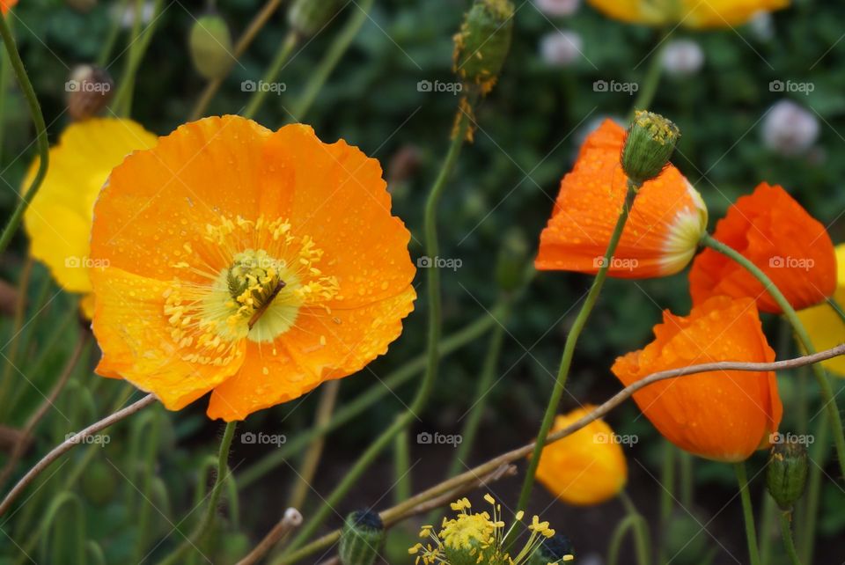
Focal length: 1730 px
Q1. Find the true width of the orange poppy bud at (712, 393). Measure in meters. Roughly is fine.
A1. 0.04 m

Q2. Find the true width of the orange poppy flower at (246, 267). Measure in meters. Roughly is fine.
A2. 0.08 m

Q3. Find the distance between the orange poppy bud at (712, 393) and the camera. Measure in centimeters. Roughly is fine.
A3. 41 cm

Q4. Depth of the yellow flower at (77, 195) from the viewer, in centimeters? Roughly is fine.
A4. 55 cm

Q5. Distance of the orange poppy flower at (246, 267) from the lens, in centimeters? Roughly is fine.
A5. 44 cm

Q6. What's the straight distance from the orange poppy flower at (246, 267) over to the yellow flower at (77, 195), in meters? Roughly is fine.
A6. 0.13 m

